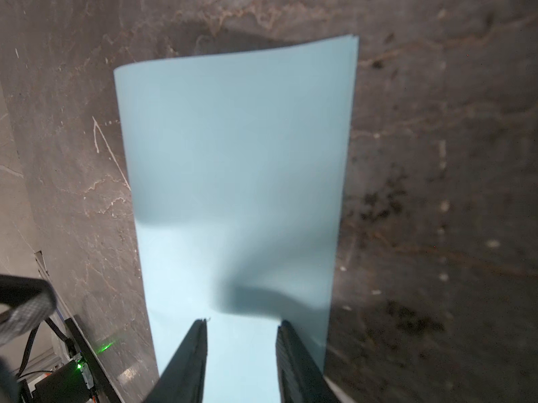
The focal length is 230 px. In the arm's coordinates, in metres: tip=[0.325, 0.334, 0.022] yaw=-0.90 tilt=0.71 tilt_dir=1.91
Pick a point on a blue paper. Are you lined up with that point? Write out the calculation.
Blue paper: pixel (237, 123)
Going straight down, the gripper lands at: (254, 317)
Offset right in the image ≈ -0.006 m
Offset up in the image ≈ 0.078 m
Image right, in the arm's axes = (cos(yaw), sin(yaw)) = (cos(-0.90), sin(-0.90)) = (0.622, -0.783)
Image up, in the arm's axes = (-sin(yaw), cos(yaw)) = (0.783, 0.622)
Move = offset right × image right + offset up × image up = -0.006 × (0.622, -0.783) + 0.078 × (0.783, 0.622) = (0.057, 0.053) m
New position = tip + move = (0.325, 0.334) + (0.057, 0.053) = (0.382, 0.387) m
Length of the move = √(0.057² + 0.053²) = 0.078 m
Lined up (within 0.02 m)? 0.078 ≥ 0.02, so no
